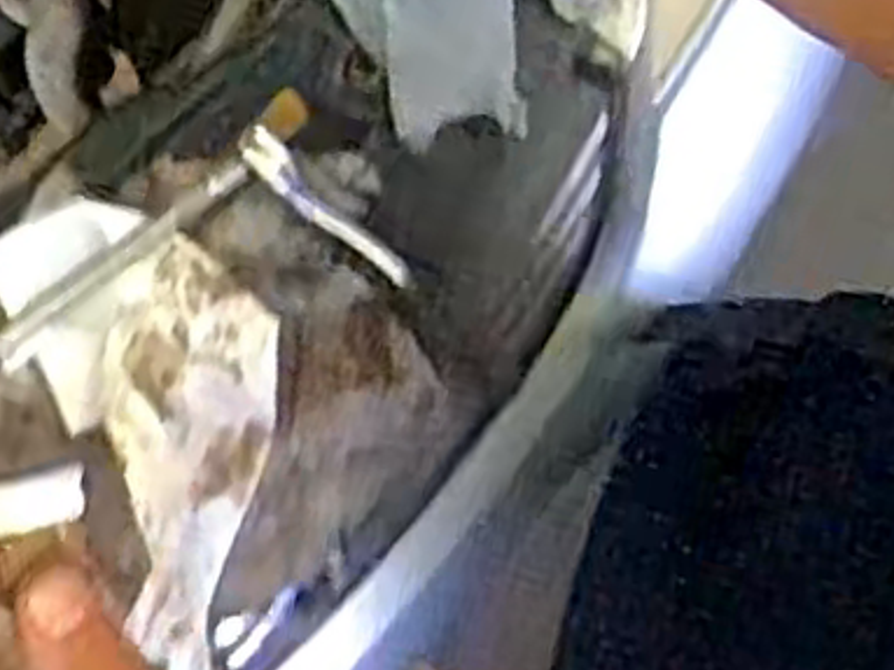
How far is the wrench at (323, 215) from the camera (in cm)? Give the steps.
Edges: (249, 131), (406, 292)
Actual size across the line of sight: about 11.9 cm
Size in the image = sqrt((406 - 249)^2 + (292 - 131)^2) = 225 px
Focal length: about 1460 px
Depth = focal length * actual size / size in the image = 1460 * 11.9 / 225 = 77.2 cm
